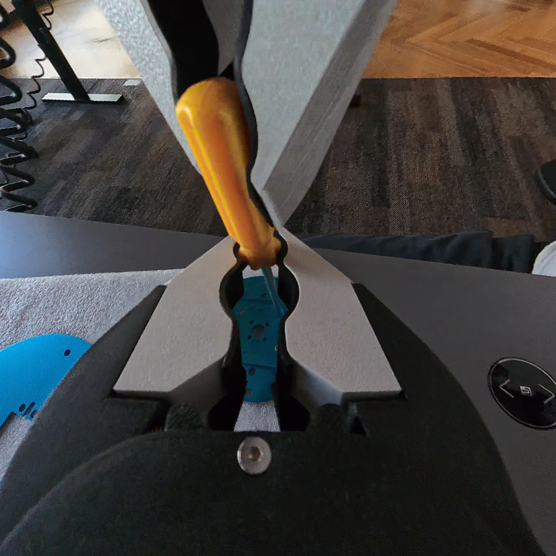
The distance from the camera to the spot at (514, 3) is 6.2 feet.
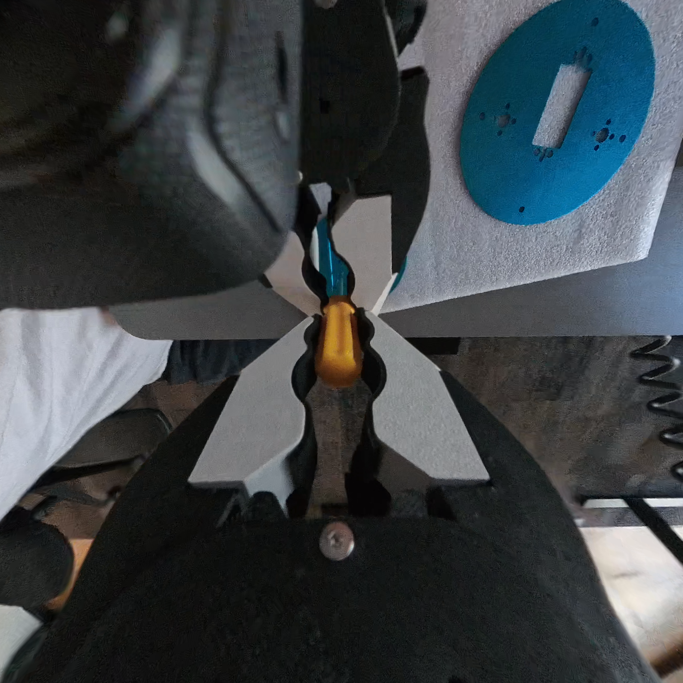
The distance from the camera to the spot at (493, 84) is 0.6 feet.
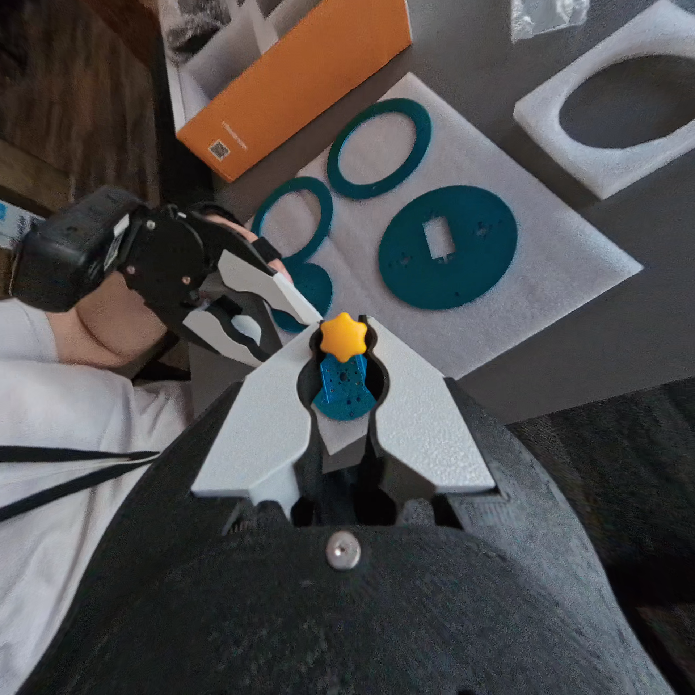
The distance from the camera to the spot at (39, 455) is 0.9 feet.
